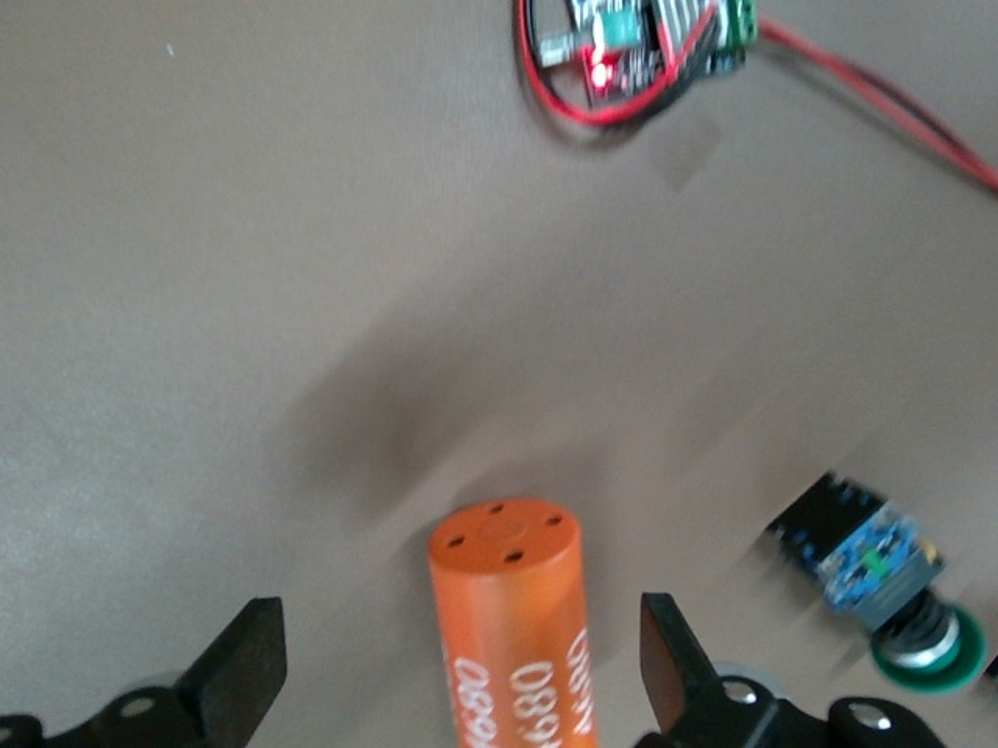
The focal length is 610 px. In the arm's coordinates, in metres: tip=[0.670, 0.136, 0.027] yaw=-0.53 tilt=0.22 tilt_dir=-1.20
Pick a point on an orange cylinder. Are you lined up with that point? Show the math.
Orange cylinder: pixel (507, 622)
Going straight down, the gripper lands at: (465, 606)
Error right in the image ≈ 0.011 m
Error up in the image ≈ -0.004 m
Image right, in the arm's axes = (cos(yaw), sin(yaw)) = (cos(-0.53), sin(-0.53)) = (0.863, -0.506)
Image up, in the arm's axes = (-sin(yaw), cos(yaw)) = (0.506, 0.863)
Move = error right * image right + error up * image up = 0.011 * (0.863, -0.506) + (-0.004) * (0.506, 0.863) = (0.007, -0.009) m
New position = tip + move = (0.670, 0.136) + (0.007, -0.009) = (0.677, 0.127) m
Length of the move = sqrt(0.007^2 + (-0.009)^2) = 0.011 m
Lined up (within 0.02 m)? 0.011 < 0.02, so yes
